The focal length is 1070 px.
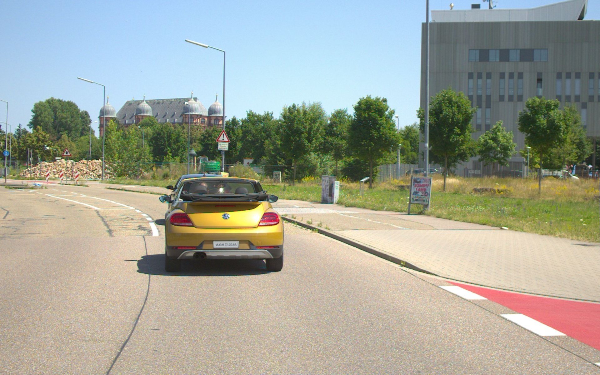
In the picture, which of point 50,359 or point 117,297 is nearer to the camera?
point 50,359

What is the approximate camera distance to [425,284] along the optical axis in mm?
14900

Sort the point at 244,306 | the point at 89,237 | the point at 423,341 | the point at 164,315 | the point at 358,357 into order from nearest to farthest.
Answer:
the point at 358,357 < the point at 423,341 < the point at 164,315 < the point at 244,306 < the point at 89,237

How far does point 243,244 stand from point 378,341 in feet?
17.6

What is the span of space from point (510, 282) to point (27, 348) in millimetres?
7668

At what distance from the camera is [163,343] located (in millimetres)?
9712

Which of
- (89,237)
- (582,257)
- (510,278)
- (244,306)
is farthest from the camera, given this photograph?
(89,237)

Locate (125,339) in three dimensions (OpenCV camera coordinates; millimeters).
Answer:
(-1623, 1450, 10052)

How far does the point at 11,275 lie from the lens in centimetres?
1594

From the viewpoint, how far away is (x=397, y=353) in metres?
9.29

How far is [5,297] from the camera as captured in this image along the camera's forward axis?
1315cm

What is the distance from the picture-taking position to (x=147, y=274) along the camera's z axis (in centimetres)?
1590

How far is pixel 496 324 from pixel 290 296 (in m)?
3.12

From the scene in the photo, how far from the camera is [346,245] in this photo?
72.1 feet

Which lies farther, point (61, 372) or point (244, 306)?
point (244, 306)

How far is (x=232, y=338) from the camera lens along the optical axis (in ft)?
32.9

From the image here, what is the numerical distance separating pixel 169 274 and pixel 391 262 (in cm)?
408

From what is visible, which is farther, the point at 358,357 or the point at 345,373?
the point at 358,357

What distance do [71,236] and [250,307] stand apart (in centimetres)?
1411

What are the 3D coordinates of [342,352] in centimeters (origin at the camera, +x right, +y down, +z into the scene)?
(38, 145, 926)

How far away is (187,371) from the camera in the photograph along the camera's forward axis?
27.5ft

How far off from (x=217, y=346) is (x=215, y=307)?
270cm

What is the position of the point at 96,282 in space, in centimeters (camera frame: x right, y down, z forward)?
(-281, 137, 1496)
